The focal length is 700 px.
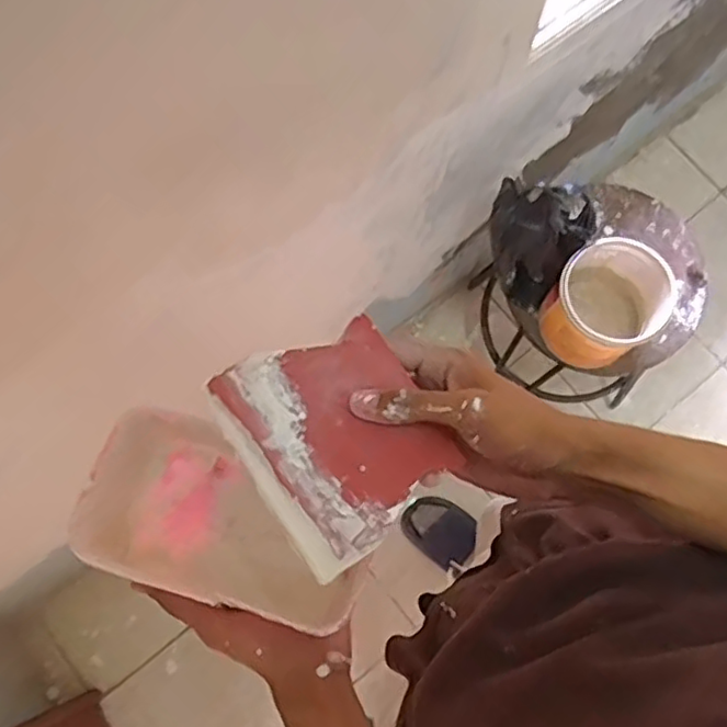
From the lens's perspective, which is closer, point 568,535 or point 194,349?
point 568,535

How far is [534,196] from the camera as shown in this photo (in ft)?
3.314

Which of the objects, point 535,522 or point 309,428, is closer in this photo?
point 309,428

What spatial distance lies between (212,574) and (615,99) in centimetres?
120.1

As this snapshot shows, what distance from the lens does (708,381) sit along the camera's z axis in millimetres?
1613

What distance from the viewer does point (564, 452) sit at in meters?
0.386

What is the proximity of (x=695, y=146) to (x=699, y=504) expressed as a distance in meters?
1.575

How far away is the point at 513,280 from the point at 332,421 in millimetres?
774

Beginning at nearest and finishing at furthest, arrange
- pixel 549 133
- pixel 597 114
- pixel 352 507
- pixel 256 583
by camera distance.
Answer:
pixel 352 507
pixel 256 583
pixel 549 133
pixel 597 114

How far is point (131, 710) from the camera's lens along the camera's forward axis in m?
1.431

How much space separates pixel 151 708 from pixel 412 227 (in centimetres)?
111.3

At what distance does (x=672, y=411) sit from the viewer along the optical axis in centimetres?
164.7

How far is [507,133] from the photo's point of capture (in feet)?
3.576

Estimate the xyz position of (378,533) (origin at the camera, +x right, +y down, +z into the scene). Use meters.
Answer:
(0.008, 0.092, 0.376)

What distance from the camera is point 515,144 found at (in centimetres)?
116.3

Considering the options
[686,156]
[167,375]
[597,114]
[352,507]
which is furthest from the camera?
[686,156]

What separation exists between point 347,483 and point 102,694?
1309mm

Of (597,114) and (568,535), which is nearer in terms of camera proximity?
(568,535)

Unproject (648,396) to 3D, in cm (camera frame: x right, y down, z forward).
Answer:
(67.1, 7.8, 165.0)

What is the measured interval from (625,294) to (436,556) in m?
0.682

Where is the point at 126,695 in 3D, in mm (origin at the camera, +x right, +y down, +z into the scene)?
(-491, 688, 1437)

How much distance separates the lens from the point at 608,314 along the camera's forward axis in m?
1.106

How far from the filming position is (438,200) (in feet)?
3.635
